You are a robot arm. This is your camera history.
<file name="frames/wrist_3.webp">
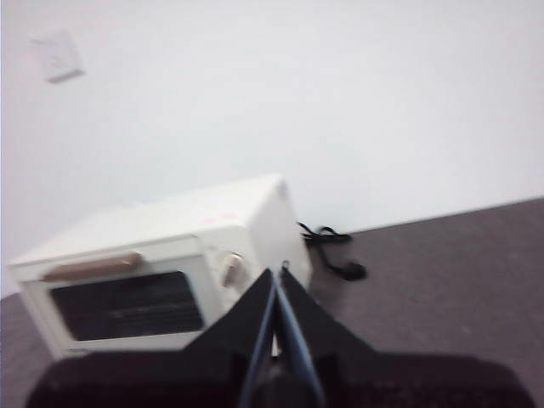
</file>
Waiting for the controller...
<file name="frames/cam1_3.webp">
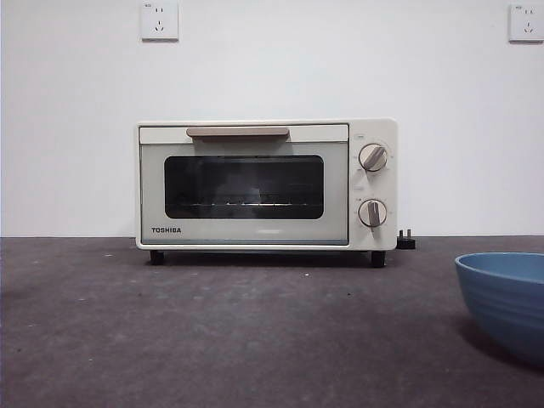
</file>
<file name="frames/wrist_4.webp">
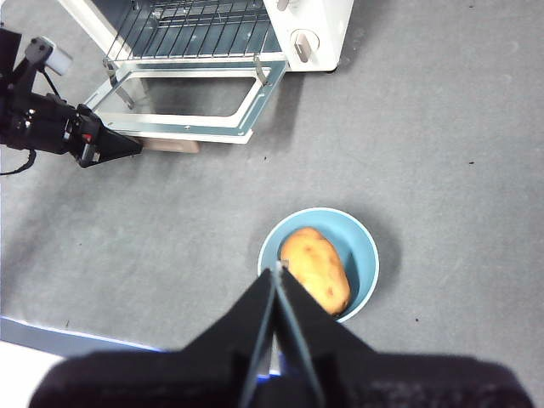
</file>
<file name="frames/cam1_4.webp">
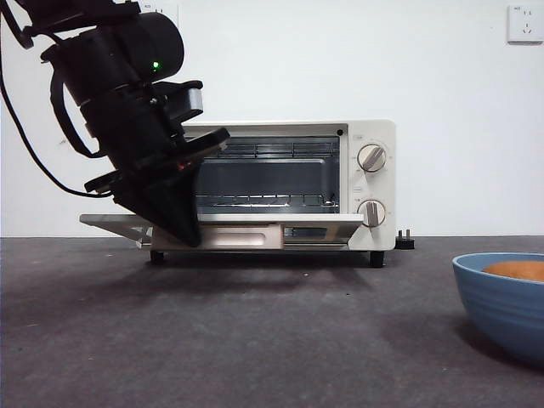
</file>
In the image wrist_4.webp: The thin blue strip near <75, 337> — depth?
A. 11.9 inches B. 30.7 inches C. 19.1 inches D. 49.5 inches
C
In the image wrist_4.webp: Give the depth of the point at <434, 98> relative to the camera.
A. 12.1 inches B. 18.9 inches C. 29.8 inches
B
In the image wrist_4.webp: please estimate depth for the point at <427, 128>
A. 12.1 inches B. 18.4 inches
B
